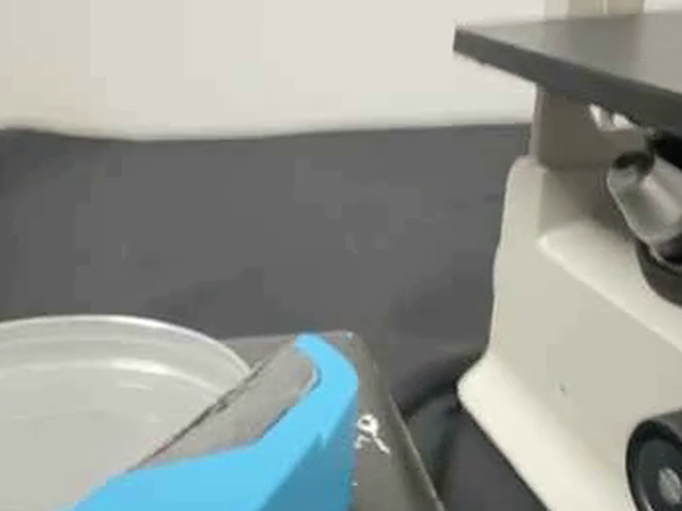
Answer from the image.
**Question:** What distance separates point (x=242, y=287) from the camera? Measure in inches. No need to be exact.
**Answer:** 24 inches

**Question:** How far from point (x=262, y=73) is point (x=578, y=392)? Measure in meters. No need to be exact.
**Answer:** 0.79 meters

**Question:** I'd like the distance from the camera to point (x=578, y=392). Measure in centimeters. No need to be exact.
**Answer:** 37 centimeters

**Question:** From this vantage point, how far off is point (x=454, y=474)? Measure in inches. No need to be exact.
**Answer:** 16 inches

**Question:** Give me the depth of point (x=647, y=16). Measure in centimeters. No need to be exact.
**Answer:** 37 centimeters

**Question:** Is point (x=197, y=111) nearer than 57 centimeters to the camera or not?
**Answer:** no

